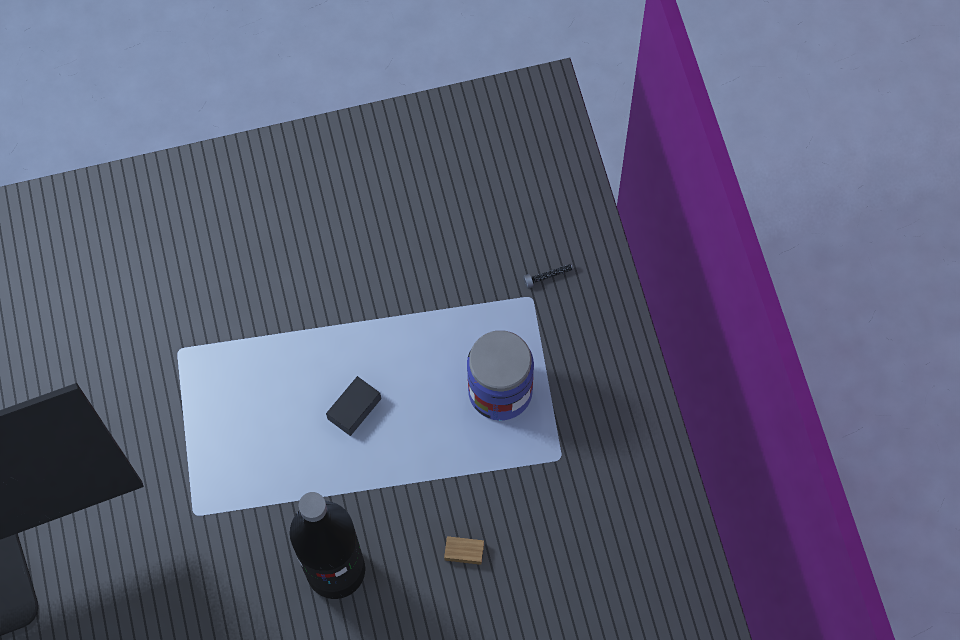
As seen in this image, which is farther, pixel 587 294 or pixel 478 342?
pixel 587 294

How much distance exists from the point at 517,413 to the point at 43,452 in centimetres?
63.9

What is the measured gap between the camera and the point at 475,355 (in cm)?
220.8

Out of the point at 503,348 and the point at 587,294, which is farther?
the point at 587,294

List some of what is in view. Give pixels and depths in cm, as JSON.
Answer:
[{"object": "bolt", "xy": [545, 275], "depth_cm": 237.0}, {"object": "block", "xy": [464, 550], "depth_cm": 222.6}]

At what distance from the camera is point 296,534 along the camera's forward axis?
2.04 metres

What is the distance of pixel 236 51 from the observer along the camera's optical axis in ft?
11.72

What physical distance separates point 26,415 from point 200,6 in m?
1.93

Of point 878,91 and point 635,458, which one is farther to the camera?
point 878,91

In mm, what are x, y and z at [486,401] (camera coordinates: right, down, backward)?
(8, 104, -2241)

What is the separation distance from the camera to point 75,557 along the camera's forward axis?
224.4 centimetres

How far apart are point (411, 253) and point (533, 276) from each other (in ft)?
0.56

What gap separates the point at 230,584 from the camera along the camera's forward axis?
2.23 metres

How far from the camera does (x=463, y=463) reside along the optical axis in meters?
2.28

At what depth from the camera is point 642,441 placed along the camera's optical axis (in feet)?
7.52

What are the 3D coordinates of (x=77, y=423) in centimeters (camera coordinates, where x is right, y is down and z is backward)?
(-43.8, 11.3, -190.5)

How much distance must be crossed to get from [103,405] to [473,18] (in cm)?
154.9

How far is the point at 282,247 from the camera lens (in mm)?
2403
